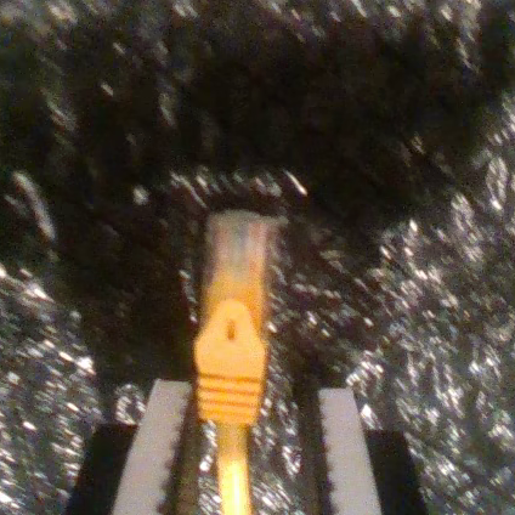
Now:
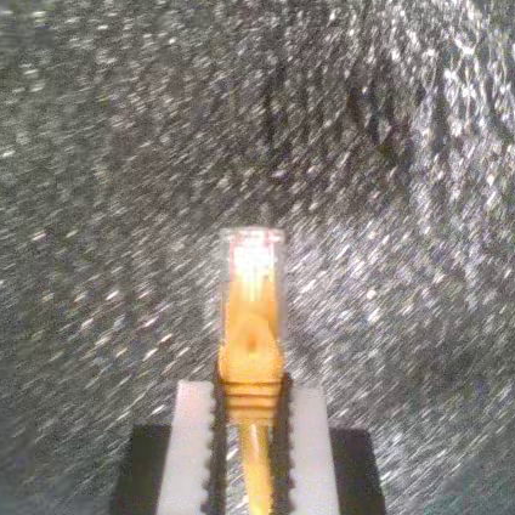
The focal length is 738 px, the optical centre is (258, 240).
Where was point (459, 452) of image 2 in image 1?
out of view
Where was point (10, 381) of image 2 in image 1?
out of view
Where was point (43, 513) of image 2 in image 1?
out of view
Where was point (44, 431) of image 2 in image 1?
out of view
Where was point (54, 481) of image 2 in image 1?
out of view
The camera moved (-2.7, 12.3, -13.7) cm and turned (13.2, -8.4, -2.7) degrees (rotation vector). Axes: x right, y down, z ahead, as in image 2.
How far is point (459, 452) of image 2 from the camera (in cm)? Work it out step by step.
Match in image 1: out of view, so can't triangulate
Estimated depth ≈ 30.4 cm
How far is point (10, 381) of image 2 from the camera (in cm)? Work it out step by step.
Match in image 1: out of view, so can't triangulate
Estimated depth ≈ 30.1 cm
